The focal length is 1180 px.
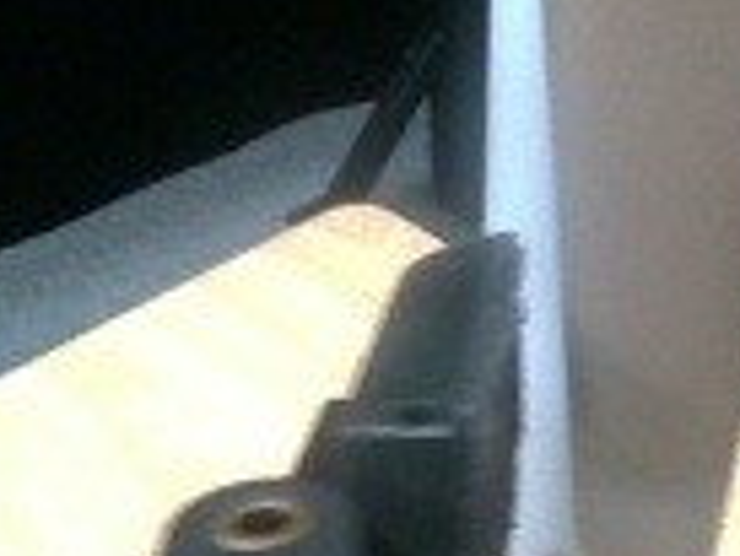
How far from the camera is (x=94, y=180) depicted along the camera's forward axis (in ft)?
5.563

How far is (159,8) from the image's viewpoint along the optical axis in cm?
165.4

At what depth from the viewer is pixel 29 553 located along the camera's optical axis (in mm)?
502

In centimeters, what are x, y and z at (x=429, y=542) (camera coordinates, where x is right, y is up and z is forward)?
(0.4, -1.7, 7.4)

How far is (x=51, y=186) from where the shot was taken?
1.658 meters

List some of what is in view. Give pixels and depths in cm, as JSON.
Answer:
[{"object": "handle", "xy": [688, 180], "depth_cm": 7.6}]

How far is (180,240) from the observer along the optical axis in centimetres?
169.1

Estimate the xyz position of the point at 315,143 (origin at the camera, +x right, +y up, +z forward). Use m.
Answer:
(-0.075, 0.212, 1.890)

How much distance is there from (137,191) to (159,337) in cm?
117.6

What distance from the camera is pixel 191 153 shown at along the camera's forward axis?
178.6cm

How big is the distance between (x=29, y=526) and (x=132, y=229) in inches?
48.60

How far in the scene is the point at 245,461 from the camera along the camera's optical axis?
531 mm

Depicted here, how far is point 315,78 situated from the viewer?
73.80 inches
